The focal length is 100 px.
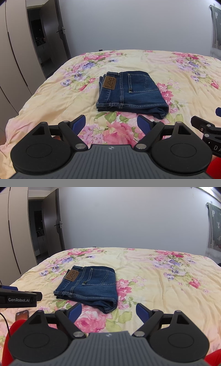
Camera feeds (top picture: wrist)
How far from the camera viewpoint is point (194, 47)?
142.1cm

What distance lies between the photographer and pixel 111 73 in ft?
1.59

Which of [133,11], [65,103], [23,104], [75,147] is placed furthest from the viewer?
[133,11]

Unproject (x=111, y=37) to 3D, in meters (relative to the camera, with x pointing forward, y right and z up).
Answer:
(1.883, 0.005, 1.122)

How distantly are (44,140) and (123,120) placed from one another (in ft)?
0.94

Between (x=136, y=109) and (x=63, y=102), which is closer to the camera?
(x=136, y=109)

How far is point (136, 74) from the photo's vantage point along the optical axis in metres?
0.49

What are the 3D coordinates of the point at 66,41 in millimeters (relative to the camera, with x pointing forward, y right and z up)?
(1881, -967, 1087)

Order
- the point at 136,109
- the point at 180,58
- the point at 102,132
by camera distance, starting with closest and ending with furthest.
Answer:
1. the point at 102,132
2. the point at 136,109
3. the point at 180,58

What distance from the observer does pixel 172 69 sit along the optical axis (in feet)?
1.84

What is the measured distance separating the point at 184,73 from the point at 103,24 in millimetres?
1865

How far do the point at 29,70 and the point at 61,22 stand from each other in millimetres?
1177

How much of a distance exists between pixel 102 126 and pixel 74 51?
245.8cm

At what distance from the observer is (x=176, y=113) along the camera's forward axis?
0.32 metres

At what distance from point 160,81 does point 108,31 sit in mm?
1795

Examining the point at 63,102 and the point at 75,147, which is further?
the point at 63,102

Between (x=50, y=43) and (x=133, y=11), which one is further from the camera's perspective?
(x=50, y=43)

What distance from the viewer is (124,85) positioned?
1.480 feet

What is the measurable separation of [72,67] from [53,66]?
106.55 inches

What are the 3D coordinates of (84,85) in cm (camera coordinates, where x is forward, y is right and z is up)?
(53.1, -13.9, 3.4)

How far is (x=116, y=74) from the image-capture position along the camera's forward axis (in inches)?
19.02

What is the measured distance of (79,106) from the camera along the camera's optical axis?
40.2cm

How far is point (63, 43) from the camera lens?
1.91m
